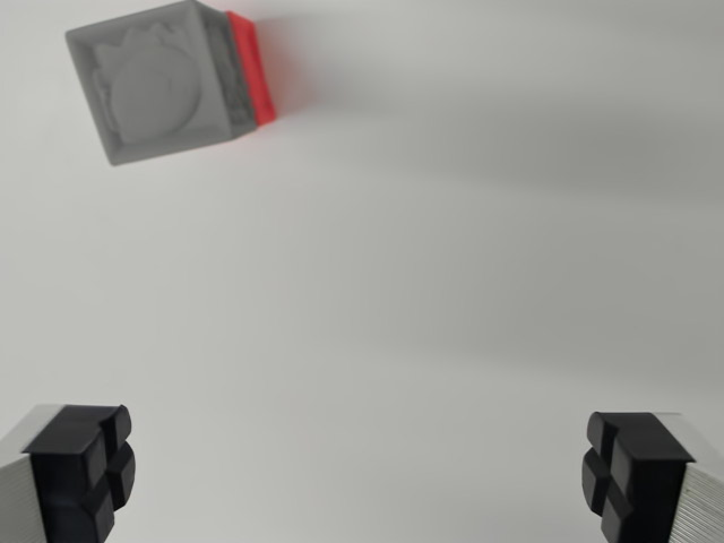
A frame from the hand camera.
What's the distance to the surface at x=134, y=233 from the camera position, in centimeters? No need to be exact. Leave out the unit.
36
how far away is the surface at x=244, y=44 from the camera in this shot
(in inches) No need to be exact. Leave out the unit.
12
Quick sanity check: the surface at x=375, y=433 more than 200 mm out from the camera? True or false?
true
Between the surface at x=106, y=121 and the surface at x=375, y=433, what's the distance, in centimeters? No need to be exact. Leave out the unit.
26
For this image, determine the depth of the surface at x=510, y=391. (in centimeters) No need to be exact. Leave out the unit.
39
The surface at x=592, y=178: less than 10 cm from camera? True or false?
false
